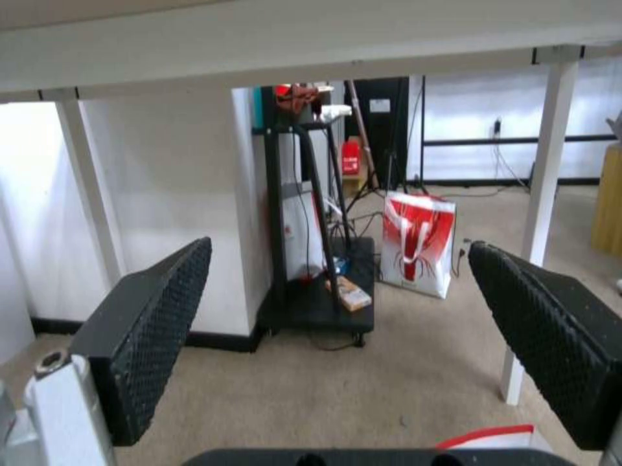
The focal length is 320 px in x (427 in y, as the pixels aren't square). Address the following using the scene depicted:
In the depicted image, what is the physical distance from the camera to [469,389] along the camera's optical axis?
0.89 metres

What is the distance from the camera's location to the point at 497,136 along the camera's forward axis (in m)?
2.61

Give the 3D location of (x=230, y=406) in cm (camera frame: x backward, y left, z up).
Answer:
(-87.5, 23.2, -35.7)

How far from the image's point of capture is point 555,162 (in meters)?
0.67

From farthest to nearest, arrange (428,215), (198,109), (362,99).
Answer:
(362,99) → (428,215) → (198,109)

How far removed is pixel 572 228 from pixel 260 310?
6.141 feet

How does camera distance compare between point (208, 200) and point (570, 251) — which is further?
point (570, 251)

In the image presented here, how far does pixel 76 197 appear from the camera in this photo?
3.385 feet

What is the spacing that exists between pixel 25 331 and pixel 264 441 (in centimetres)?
101.0

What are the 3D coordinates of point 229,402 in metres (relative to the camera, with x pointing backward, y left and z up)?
(-0.889, 0.239, -0.354)

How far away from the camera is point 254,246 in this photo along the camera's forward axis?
106.6cm

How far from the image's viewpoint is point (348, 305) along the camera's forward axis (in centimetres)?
109.3

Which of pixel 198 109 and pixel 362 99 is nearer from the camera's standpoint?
pixel 198 109

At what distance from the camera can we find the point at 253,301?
42.23 inches

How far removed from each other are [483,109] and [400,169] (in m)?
0.75

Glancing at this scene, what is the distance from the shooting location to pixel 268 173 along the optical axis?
1.02 m

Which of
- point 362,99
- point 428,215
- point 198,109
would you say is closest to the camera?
point 198,109

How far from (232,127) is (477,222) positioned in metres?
1.69

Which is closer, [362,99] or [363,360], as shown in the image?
[363,360]

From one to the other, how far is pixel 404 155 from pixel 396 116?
0.27m

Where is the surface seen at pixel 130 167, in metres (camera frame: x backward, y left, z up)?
(-0.965, 0.563, 0.158)

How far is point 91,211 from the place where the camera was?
908mm

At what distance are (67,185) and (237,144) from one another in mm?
600
